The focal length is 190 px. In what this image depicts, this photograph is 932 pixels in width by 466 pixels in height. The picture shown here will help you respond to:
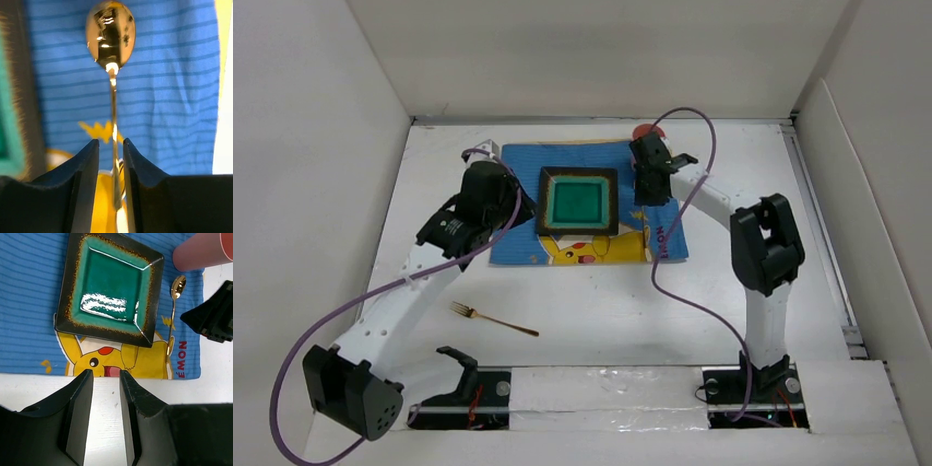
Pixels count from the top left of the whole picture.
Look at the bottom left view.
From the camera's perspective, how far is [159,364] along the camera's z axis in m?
0.441

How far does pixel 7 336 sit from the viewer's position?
0.963 ft

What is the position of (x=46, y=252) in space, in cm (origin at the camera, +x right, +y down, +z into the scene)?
(-11.9, -16.4, 31.8)

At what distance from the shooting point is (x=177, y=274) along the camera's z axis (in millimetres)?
463

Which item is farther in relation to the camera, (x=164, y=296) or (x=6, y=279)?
(x=164, y=296)

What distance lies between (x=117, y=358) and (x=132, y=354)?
0.037m

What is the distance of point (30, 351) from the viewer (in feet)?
1.018

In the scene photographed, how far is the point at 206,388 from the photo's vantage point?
530 mm

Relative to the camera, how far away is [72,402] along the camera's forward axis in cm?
8.3

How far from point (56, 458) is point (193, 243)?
0.455m

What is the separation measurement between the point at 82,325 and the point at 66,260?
113 millimetres

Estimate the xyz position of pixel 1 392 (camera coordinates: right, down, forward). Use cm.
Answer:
(-18.2, 6.9, 29.3)

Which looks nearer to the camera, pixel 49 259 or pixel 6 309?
pixel 6 309

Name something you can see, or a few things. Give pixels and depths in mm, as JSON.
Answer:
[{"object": "plate", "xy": [109, 286], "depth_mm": 369}, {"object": "pink cup", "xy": [203, 252], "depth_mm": 380}, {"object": "blue mat", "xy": [19, 306], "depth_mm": 301}]

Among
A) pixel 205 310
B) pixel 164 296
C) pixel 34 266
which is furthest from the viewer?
pixel 164 296

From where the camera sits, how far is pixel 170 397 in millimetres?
465

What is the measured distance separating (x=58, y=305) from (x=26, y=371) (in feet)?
0.396

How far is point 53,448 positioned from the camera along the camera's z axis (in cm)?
6.1
